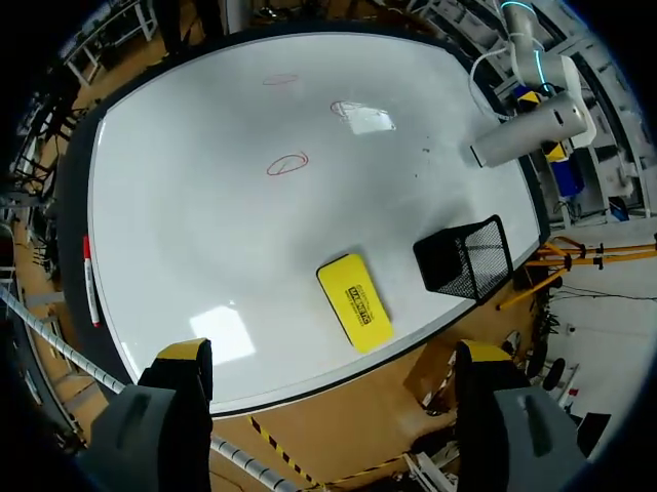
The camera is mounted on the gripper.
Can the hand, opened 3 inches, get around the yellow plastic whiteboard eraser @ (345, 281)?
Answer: Yes.
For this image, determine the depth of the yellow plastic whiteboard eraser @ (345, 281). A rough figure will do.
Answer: Approximately 9 inches.
